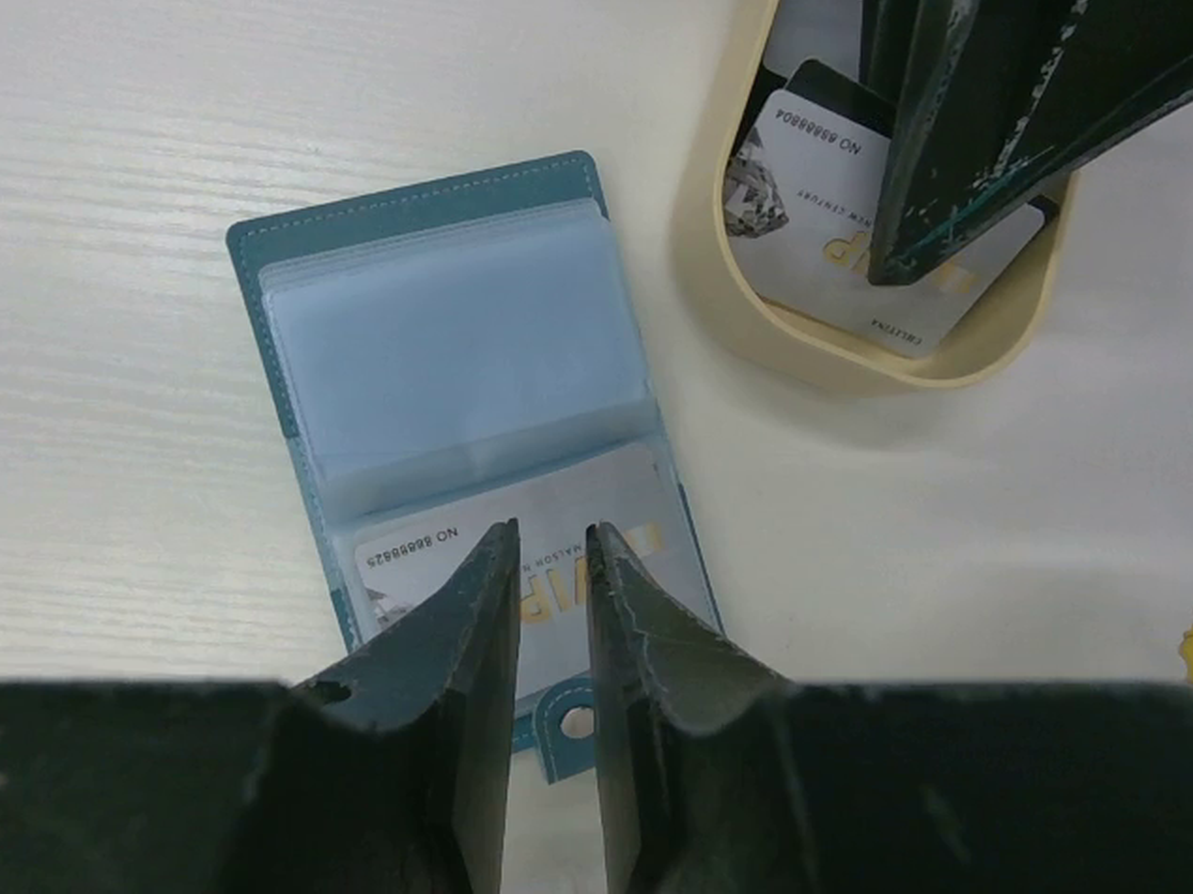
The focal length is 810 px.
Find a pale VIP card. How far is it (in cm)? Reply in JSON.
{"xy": [611, 489], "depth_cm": 22.7}
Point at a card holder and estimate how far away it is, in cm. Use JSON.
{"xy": [438, 297], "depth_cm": 21.7}
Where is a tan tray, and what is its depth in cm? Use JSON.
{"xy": [788, 340], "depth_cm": 20.9}
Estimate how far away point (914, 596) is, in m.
0.256
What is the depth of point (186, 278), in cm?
21.5
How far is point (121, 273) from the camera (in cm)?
21.2
